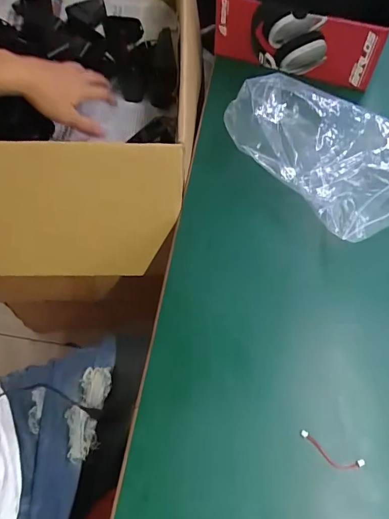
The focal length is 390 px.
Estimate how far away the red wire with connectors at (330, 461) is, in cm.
32.0
